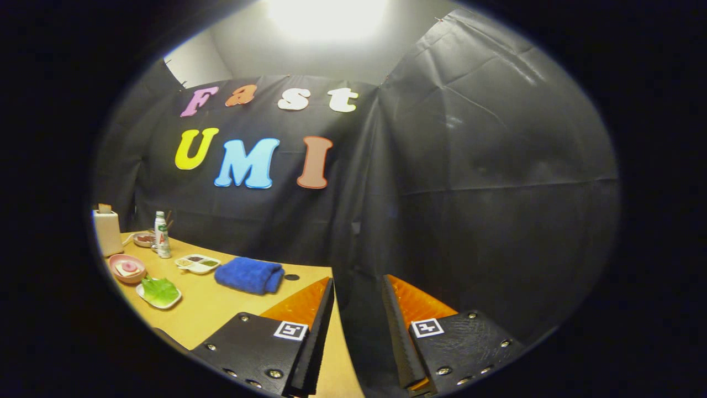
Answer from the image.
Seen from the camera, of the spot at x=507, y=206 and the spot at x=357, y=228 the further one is the spot at x=357, y=228.
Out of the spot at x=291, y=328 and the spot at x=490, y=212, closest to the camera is the spot at x=291, y=328.
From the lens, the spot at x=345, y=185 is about 34.7 in away.
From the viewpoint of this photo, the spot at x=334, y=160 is 35.4 in away.
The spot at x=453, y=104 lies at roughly 21.3 in from the camera.
